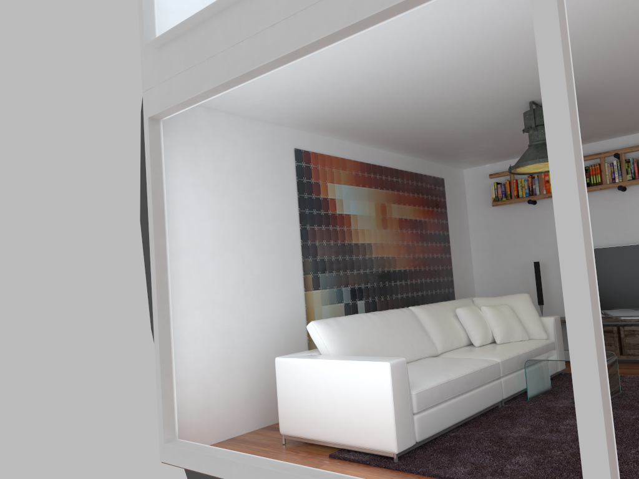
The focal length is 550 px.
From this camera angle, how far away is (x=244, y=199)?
14.7 feet

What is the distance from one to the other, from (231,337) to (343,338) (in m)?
0.88

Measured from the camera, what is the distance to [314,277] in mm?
4980

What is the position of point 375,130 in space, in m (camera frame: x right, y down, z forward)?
(0.53, -1.04, 5.25)

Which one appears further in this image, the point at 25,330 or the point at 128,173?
the point at 128,173

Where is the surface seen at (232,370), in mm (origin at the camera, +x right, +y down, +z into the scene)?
(-658, 988, 4183)

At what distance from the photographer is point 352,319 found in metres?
4.21

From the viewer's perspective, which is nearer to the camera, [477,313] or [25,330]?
[25,330]

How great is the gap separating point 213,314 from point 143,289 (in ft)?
5.47

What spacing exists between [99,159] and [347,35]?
3424mm

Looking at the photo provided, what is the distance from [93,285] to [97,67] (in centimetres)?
203

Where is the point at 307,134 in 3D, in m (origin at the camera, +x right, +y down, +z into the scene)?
(-0.11, -0.98, 5.15)

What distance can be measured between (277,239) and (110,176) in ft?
6.16

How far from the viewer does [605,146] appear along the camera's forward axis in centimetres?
639

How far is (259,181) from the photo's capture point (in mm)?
4611

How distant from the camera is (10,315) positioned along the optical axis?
4.35m

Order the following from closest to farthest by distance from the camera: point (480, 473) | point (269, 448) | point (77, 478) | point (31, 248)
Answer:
point (480, 473)
point (269, 448)
point (77, 478)
point (31, 248)

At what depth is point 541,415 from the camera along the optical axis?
13.2 feet

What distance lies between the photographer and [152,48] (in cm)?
378

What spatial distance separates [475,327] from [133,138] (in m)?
3.80

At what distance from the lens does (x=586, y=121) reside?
5.49 meters

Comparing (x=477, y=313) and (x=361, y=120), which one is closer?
(x=361, y=120)

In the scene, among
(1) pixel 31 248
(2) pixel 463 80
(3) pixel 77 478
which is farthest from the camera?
(1) pixel 31 248
